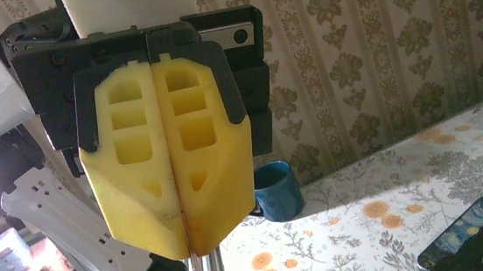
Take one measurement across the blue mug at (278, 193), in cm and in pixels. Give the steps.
Actual size ≈ 11.2 cm
Edges: (276, 221), (281, 161)
Apparent size = √((281 − 276)² + (221 − 161)²) = 60 px
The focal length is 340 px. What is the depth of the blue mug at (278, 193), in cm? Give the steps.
Depth = focal length × actual size ÷ apparent size = 340 × 11.2 ÷ 60 = 63.5 cm
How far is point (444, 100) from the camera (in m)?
0.720
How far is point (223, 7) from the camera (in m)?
0.615
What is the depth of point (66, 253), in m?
0.647
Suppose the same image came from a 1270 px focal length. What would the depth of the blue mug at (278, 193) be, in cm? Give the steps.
Depth = focal length × actual size ÷ apparent size = 1270 × 11.2 ÷ 60 = 237.1 cm
